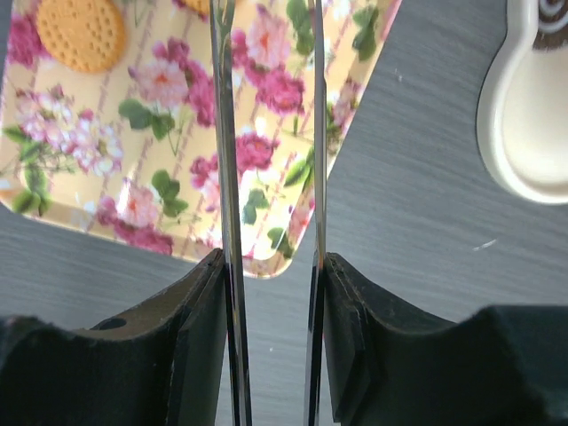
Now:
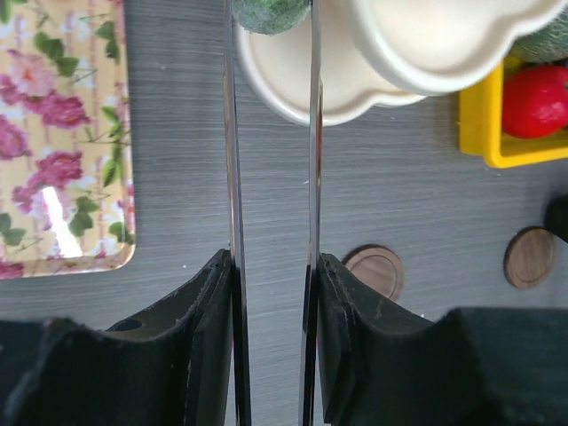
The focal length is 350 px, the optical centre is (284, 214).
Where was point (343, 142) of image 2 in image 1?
[533, 220]
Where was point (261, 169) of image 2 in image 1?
[441, 220]
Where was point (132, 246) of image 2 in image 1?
[289, 260]
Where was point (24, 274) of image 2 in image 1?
[173, 253]
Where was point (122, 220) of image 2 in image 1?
[285, 227]
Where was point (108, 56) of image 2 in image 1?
[354, 46]
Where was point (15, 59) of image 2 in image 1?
[260, 17]
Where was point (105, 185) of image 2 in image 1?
[286, 184]
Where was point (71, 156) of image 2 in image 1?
[267, 143]
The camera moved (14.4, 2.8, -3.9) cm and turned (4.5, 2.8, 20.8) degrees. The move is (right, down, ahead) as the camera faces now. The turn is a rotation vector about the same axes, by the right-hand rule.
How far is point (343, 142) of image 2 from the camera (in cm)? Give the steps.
In image 1: (533, 220)
Lens distortion: small
Corrected for the turn = (533, 220) rotated by (-4.5, -2.8, -20.8) degrees = (499, 164)
Shift in x = 499 - 343 = 156 px
Pixels from centre = 499 - 284 = 215 px
Depth = (focal length * move right - pixels from centre * move ahead) / shift = (350 * 14.4 - 215 * (-3.9)) / 156 = (5040 - (-838.5)) / 156 = 5878.5 / 156 = 37.7 cm
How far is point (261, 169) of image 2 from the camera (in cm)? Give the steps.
In image 1: (441, 220)
Lens distortion: small
Corrected for the turn = (441, 220) rotated by (-4.5, -2.8, -20.8) degrees = (418, 195)
Shift in x = 418 - 261 = 157 px
Pixels from centre = 418 - 284 = 134 px
Depth = (focal length * move right - pixels from centre * move ahead) / shift = (350 * 14.4 - 134 * (-3.9)) / 157 = (5040 - (-522.6)) / 157 = 5562.6 / 157 = 35.4 cm
